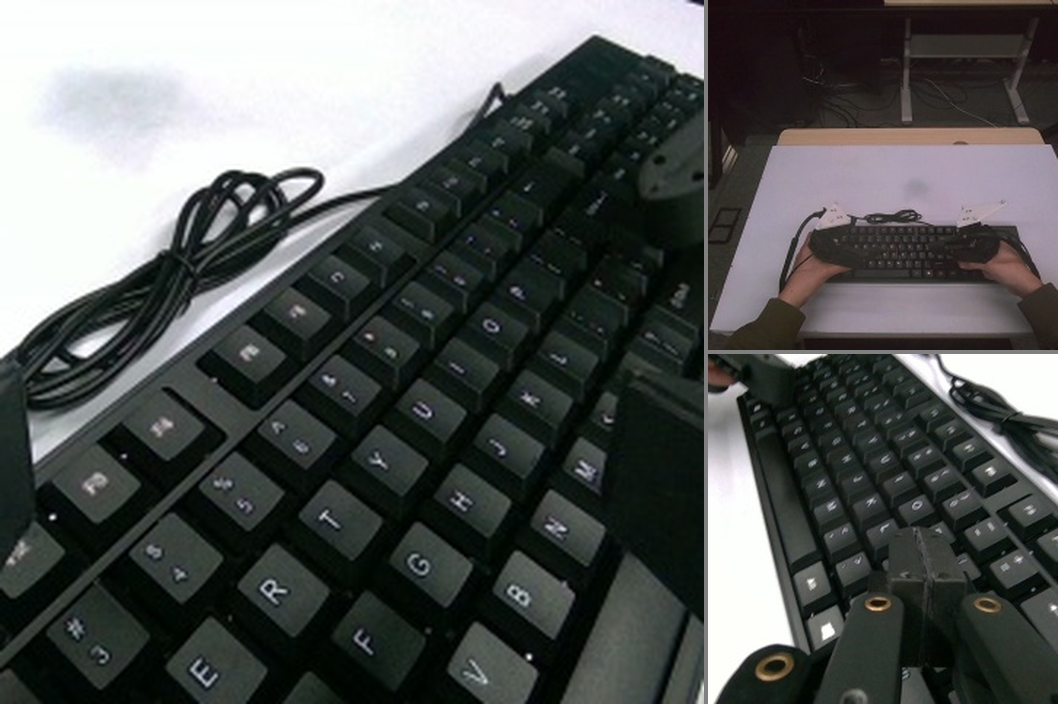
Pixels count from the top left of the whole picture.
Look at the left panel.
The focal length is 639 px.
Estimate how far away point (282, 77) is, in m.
0.28
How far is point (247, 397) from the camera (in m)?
0.15
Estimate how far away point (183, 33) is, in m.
0.30
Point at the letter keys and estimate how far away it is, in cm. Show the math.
Location: (374, 485)
Edge pixels: (355, 449), (411, 489)
Apparent size = sqrt((411 - 355)**2 + (489 - 449)**2) = 69 px
Actual size ~ 1.4 cm
Distance from the camera = focal length * actual size / apparent size = 639 * 1.4 / 69 = 13.0 cm
